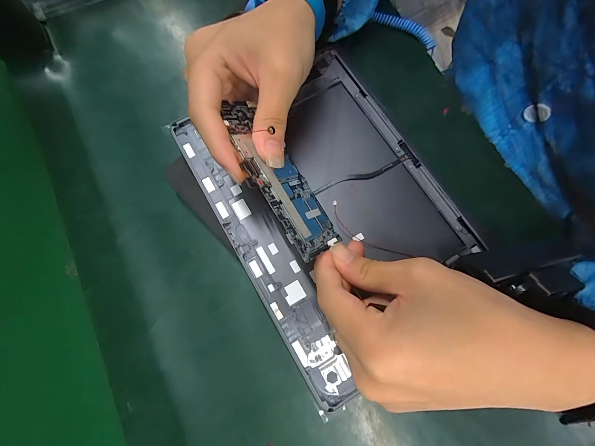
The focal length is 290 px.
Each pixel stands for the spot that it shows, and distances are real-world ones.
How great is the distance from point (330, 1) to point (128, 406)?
358 mm

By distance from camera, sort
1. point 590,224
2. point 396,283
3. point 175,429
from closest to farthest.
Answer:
point 396,283, point 175,429, point 590,224

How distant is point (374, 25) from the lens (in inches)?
12.02

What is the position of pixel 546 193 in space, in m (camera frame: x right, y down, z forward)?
(0.248, -0.029, 0.293)

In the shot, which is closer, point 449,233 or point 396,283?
point 396,283

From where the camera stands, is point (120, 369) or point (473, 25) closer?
point (120, 369)

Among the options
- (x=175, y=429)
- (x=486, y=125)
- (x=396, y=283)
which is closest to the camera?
(x=396, y=283)

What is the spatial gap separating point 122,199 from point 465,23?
379 mm

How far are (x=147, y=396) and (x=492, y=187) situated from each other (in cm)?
35.7

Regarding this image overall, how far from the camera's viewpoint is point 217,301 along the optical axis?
0.815ft

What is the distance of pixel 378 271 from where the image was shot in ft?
0.609

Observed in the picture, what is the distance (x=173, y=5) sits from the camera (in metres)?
0.343

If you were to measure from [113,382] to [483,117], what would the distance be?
42.4 centimetres

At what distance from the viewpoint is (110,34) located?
1.010 feet

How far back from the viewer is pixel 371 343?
0.145 m

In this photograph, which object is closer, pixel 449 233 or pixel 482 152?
pixel 449 233

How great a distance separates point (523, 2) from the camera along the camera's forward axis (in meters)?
0.247

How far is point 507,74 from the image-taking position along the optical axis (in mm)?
283

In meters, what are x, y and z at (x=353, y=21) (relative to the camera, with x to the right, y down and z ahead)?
(0.053, -0.194, 0.282)

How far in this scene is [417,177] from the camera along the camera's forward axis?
246mm

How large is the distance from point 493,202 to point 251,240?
0.796 ft

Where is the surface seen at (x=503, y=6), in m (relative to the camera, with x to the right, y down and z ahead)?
(0.182, -0.191, 0.259)

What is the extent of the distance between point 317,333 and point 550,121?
0.914 ft
